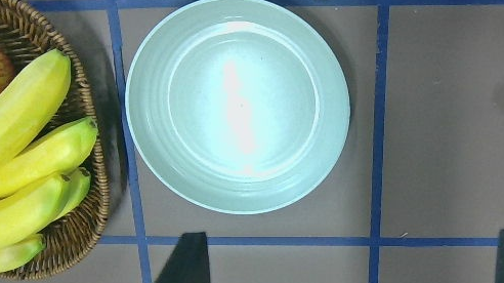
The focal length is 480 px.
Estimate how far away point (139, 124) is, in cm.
42.7
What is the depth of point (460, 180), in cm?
46.2
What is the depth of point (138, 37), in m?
0.428
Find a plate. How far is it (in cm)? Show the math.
Position in the image: (238, 105)
Endpoints: (126, 104), (348, 104)
Size in pixels = 348 - 126 = 222 px
True size ~ 19.4 cm
Distance from the camera = focal length * true size / size in pixels = 480 * 19.4 / 222 = 41.9 cm
